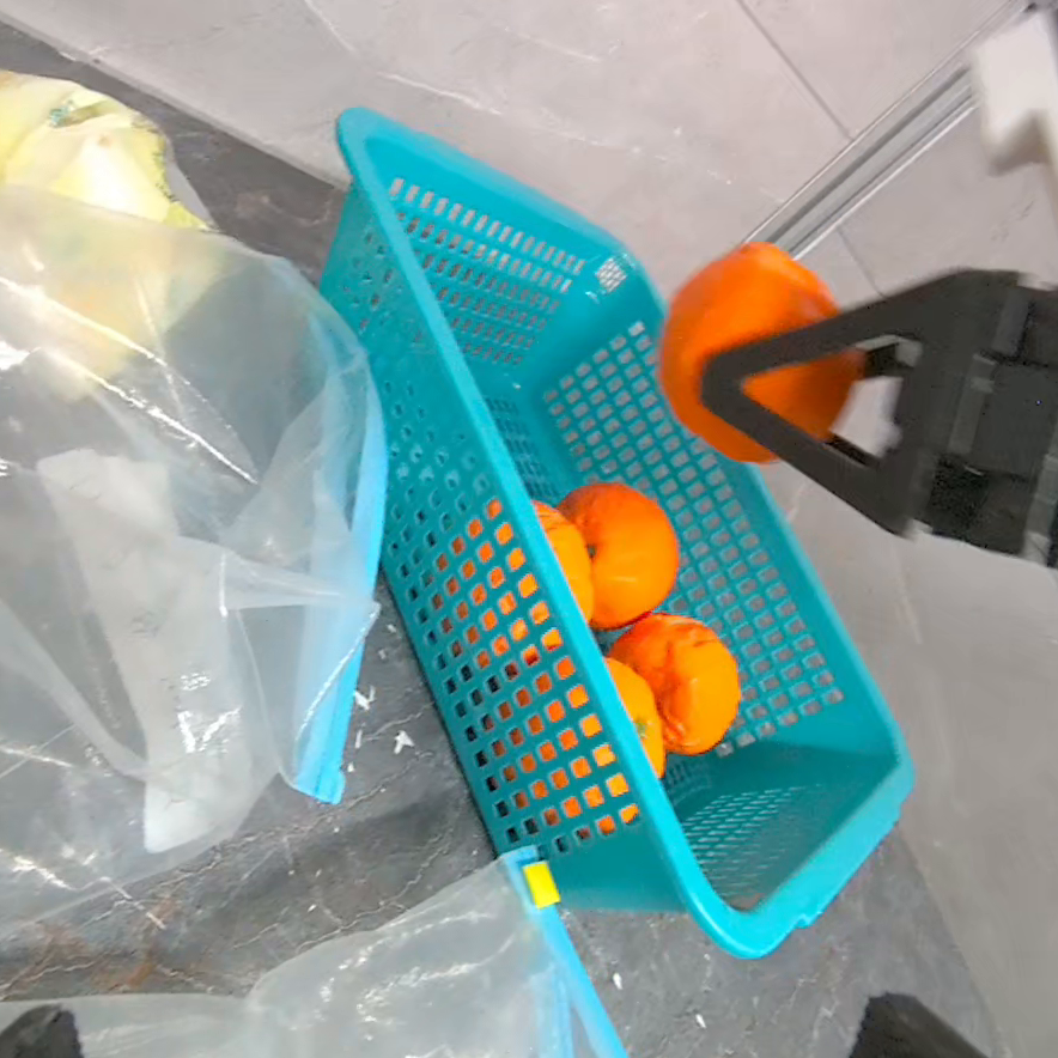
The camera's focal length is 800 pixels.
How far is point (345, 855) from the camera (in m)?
0.30
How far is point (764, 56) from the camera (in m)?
0.61
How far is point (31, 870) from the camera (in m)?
0.22
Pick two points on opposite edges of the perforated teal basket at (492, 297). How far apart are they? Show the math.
Real size ~ 34.0 cm
Edges: (338, 129), (781, 940)
Apparent size = sqrt((781 - 338)**2 + (940 - 129)**2) = 924 px
